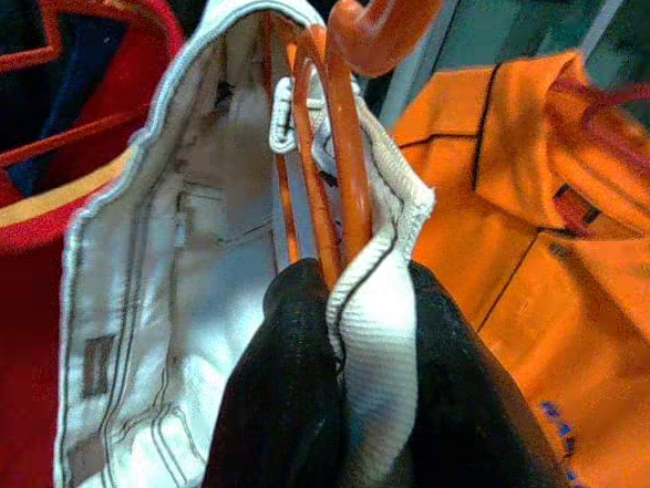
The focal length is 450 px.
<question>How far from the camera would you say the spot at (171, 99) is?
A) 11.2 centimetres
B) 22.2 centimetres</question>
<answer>A)</answer>
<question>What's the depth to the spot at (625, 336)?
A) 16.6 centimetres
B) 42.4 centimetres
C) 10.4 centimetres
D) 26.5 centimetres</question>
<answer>D)</answer>
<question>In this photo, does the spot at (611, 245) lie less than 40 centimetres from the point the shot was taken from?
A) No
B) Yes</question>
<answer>B)</answer>
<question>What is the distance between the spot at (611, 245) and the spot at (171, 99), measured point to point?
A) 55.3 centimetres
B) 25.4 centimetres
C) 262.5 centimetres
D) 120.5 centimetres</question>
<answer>B)</answer>
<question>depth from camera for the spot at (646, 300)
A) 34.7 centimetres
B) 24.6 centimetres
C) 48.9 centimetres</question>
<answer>B)</answer>
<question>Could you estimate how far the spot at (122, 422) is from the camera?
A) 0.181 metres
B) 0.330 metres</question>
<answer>A)</answer>
